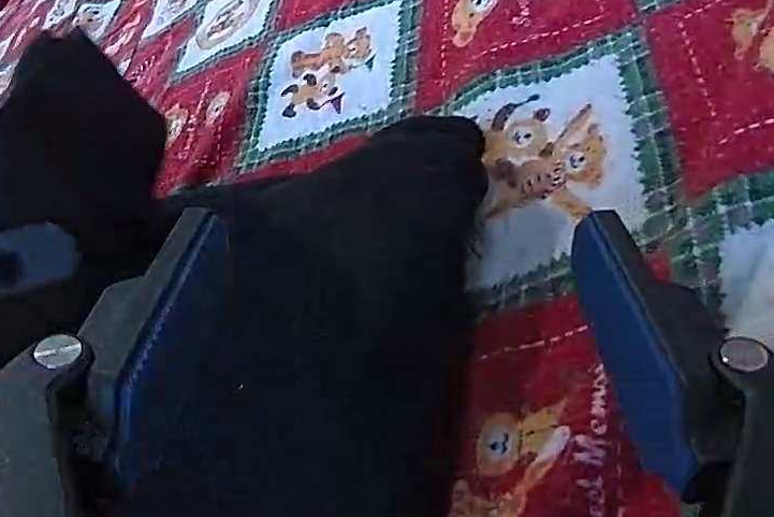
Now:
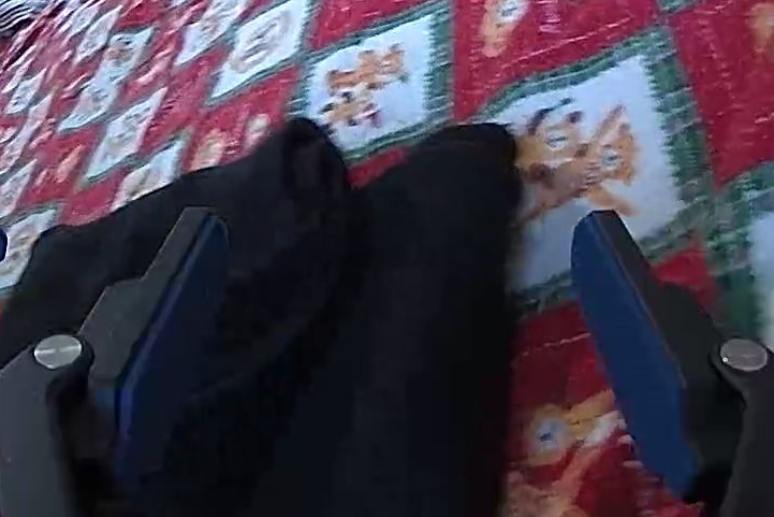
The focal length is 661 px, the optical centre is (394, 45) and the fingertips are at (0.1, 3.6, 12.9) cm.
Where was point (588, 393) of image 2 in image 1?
[545, 403]
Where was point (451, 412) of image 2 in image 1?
[400, 415]
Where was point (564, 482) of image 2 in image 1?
[513, 494]
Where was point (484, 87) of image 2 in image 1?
[452, 78]
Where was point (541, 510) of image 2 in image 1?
out of view
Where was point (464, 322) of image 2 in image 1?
[422, 322]
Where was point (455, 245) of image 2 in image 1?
[418, 241]
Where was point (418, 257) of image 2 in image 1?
[380, 251]
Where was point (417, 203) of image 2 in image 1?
[381, 195]
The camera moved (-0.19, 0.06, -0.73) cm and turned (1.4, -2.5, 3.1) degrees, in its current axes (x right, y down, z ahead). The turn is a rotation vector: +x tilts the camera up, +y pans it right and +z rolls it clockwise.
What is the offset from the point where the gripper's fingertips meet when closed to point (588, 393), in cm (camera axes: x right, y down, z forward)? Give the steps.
Same point in image 1: (545, 403)
Lens distortion: too large to triangulate
Depth by eye ≈ 13.7 cm
Right of the camera ≈ 4.6 cm
Down from the camera ≈ 8.3 cm
From the fingertips = (right, down, depth) − fingertips = (4.6, 8.3, 13.7) − (0.1, 3.6, 12.9) = (4.5, 4.7, 0.8) cm
Would closing now pinch that exact spot? no
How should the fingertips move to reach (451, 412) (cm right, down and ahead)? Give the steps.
Same point in image 1: (400, 415)
Lens distortion: noticeable, but triangulation still works here
Without the rotation = (400, 415) rotated by (-1.4, 2.5, -3.1) degrees = (450, 436)
Shift in y = 436 − 412 = 24 px
Pixels from centre = 436 − 45 = 391 px
Depth = (focal length × move down − pixels from centre × move ahead) / shift = (661 × 0.06 − 391 × (-0.73)) / 24 = (39.66 − (-285.43)) / 24 = 325.09 / 24 = 13.5 cm
Right of the camera ≈ 1.3 cm
Down from the camera ≈ 8.4 cm
From the fingertips = (right, down, depth) − fingertips = (1.3, 8.4, 13.5) − (0.1, 3.6, 12.9) = (1.2, 4.8, 0.6) cm
Would closing now pinch that exact spot? no
